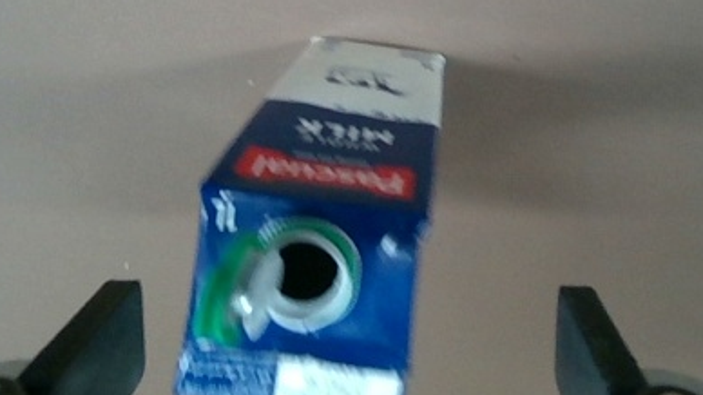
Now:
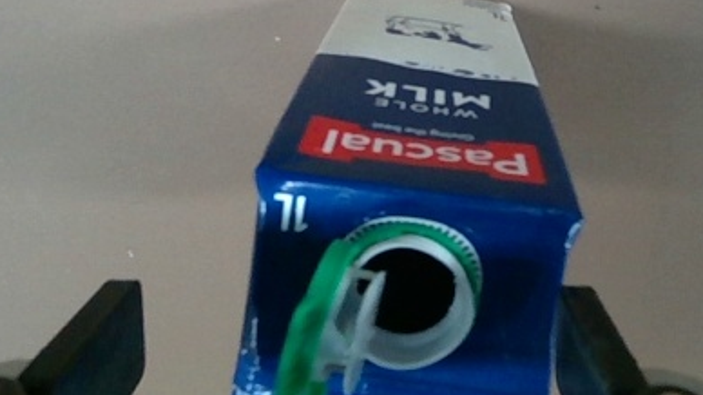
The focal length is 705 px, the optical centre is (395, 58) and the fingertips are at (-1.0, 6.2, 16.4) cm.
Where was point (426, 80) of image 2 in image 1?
[346, 120]
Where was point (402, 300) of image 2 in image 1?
[301, 280]
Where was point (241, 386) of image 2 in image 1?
[188, 341]
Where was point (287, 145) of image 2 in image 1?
[226, 169]
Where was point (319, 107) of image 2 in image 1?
[257, 141]
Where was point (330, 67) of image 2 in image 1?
[272, 110]
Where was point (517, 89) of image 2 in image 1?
[417, 128]
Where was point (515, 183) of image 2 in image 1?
[389, 198]
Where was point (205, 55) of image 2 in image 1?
[189, 95]
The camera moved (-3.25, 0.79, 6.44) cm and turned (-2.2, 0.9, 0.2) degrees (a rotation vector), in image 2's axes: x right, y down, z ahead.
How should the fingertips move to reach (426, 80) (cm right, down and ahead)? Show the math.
Same point in image 1: (346, 120)
Lens distortion: small
Without the rotation = (346, 120) rotated by (2.2, -0.9, -0.2) degrees = (335, 93)
Parallax in x = 335 − 426 = -91 px
Pixels from centre = 335 − 395 = -60 px
Depth = (focal length × move right − pixels from centre × move ahead) / parallax = (705 × (-3.25) − (-60) × 6.44) / (-91) = (-2291.25 − (-386.4)) / (-91) = -1904.85 / (-91) = 20.9 cm
Right of the camera = (x − centre x) × depth / focal length = (426 − 395) × 20.9 / 705 = 0.9 cm
Down from the camera = (y − centre y) × depth / focal length = (80 − 58) × 20.9 / 705 = 0.7 cm
From the fingertips = (right, down, depth) − fingertips = (0.9, 0.7, 20.9) − (-1.0, 6.2, 16.4) = (1.9, -5.5, 4.5) cm
Between the fingers? no
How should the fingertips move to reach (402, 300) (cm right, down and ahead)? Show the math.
Same point in image 1: (301, 280)
Lens distortion: small
Without the rotation = (301, 280) rotated by (2.2, -0.9, -0.2) degrees = (292, 251)
Parallax in x = 292 − 402 = -110 px
Pixels from centre = 292 − 395 = -103 px
Depth = (focal length × move right − pixels from centre × move ahead) / parallax = (705 × (-3.25) − (-103) × 6.44) / (-110) = (-2291.25 − (-663.32)) / (-110) = -1627.93 / (-110) = 14.8 cm
Right of the camera = (x − centre x) × depth / focal length = (402 − 395) × 14.8 / 705 = 0.1 cm
Down from the camera = (y − centre y) × depth / focal length = (300 − 58) × 14.8 / 705 = 5.1 cm
From the fingertips = (right, down, depth) − fingertips = (0.1, 5.1, 14.8) − (-1.0, 6.2, 16.4) = (1.1, -1.1, -1.6) cm
Between the fingers? maybe
